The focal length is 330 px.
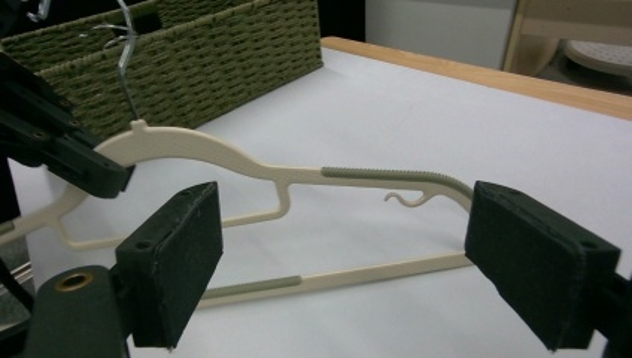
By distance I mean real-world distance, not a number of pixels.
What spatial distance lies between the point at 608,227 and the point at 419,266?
13.8 centimetres

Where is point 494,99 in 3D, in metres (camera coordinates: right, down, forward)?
(0.209, -0.093, 0.377)

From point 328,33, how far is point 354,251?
1351 mm

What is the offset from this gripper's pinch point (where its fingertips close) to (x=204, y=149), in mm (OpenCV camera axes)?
(-75, -24, 82)

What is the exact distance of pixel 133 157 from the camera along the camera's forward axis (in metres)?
0.194

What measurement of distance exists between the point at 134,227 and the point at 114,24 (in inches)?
15.70

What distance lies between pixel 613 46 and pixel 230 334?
200.9cm

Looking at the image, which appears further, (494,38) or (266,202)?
(494,38)

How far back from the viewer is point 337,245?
0.819ft

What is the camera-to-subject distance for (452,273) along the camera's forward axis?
0.217 m

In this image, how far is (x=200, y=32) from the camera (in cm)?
37.8

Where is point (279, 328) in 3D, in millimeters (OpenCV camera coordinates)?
(-23, 96, 206)

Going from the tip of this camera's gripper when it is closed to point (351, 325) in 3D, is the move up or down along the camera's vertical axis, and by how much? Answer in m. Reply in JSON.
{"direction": "down", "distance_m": 0.085}

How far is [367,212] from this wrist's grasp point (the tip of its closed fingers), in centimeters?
16.4

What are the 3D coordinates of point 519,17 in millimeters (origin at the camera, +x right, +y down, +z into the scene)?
(775, -613, 1220)

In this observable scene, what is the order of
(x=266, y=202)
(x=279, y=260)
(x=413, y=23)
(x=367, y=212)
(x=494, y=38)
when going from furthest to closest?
(x=413, y=23) > (x=494, y=38) > (x=266, y=202) > (x=367, y=212) > (x=279, y=260)

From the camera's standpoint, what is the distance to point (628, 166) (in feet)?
0.876

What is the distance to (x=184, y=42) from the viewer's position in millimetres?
369

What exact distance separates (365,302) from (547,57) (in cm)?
189.3

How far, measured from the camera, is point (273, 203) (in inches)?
11.65

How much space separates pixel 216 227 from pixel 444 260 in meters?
0.176

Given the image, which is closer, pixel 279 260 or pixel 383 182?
pixel 383 182

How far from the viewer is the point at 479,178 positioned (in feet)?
0.928

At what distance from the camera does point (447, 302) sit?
0.667ft

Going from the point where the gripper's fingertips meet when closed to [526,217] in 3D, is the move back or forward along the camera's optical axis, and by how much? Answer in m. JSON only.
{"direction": "back", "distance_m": 0.036}

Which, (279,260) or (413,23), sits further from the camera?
(413,23)

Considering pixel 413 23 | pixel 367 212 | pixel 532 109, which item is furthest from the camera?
pixel 413 23
